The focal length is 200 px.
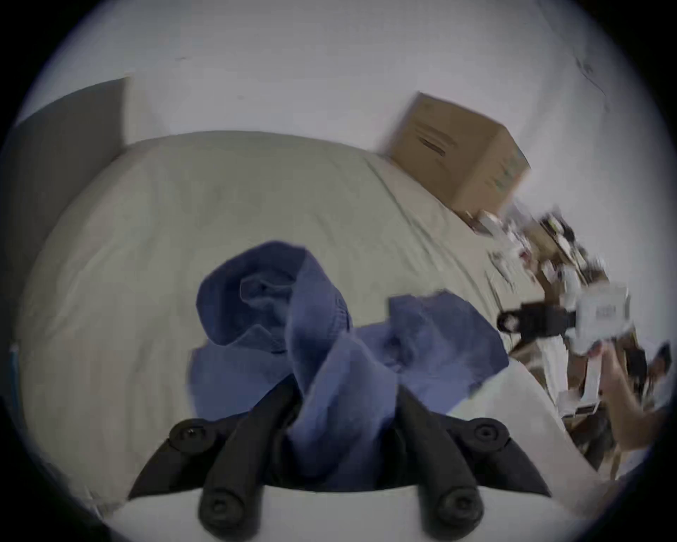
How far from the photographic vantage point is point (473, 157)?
0.655m

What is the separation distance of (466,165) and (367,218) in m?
0.636

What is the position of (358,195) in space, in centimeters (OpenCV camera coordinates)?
(5.6, -22.4, 55.8)

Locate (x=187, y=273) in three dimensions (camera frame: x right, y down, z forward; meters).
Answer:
(-0.215, 0.003, 0.233)

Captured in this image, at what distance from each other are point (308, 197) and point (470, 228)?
0.745 m

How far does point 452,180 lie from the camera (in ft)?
2.525

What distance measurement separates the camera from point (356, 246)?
391mm

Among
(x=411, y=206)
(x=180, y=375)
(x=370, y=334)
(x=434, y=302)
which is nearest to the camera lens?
(x=180, y=375)

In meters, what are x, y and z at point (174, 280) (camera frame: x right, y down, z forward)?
(-0.230, 0.012, 0.218)

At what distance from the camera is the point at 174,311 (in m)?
0.193

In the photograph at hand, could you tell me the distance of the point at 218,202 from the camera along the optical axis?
0.352 metres

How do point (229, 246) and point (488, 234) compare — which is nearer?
point (229, 246)

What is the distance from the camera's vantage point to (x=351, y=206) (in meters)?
0.497

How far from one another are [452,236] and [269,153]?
2.299 feet

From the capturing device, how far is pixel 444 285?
0.404 metres

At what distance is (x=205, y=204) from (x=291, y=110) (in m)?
0.766

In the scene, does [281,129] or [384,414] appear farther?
[281,129]

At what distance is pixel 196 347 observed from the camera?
0.590ft

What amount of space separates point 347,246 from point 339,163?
512 millimetres

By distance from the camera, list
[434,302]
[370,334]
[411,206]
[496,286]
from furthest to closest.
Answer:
1. [411,206]
2. [496,286]
3. [434,302]
4. [370,334]

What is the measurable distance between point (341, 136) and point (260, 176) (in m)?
0.728

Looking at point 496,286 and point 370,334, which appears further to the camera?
point 496,286

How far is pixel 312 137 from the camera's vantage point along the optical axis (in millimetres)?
904
